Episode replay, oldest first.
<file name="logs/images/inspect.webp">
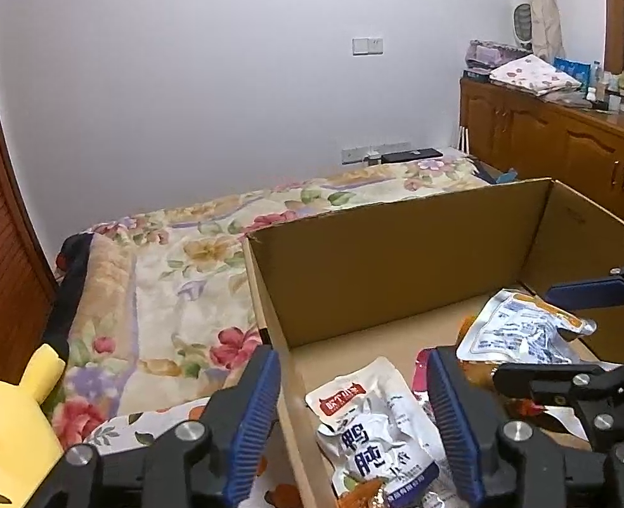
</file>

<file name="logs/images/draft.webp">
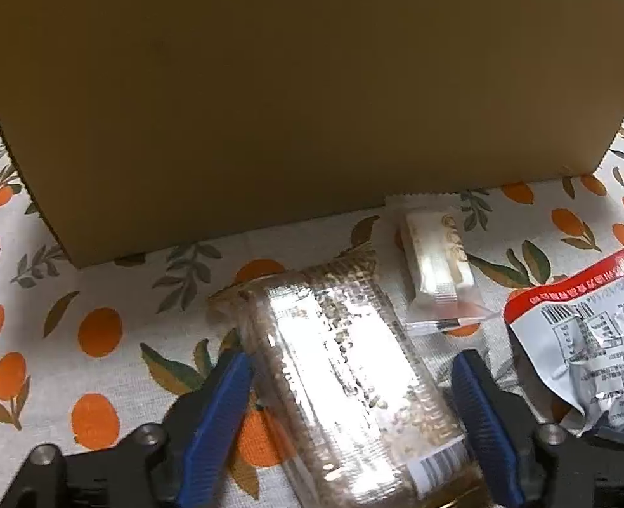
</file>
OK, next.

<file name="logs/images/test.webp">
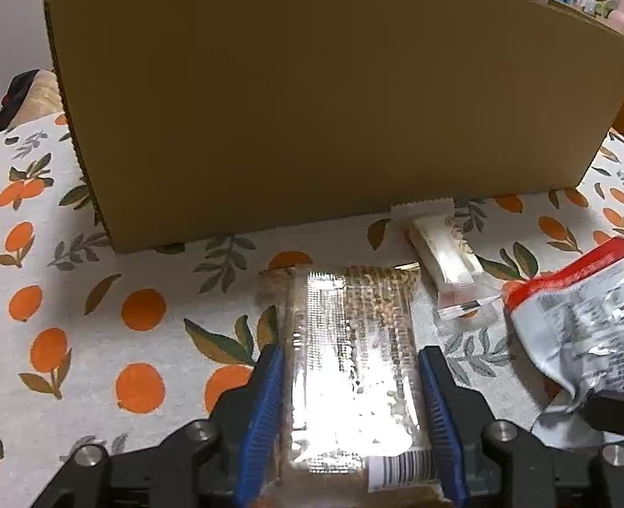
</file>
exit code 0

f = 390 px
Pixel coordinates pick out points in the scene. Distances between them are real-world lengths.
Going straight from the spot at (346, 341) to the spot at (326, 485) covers four centimetres.
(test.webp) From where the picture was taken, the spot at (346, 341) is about twelve centimetres away.
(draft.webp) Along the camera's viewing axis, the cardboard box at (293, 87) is twelve centimetres out.
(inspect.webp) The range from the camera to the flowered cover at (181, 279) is ninety-three centimetres.
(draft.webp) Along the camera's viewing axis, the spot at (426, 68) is twelve centimetres out.
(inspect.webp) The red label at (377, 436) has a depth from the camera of twenty-three centimetres.
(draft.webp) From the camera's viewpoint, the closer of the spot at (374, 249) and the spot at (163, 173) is the spot at (163, 173).
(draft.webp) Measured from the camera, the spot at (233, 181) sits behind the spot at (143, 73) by four centimetres.
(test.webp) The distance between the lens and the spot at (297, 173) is sixteen centimetres.
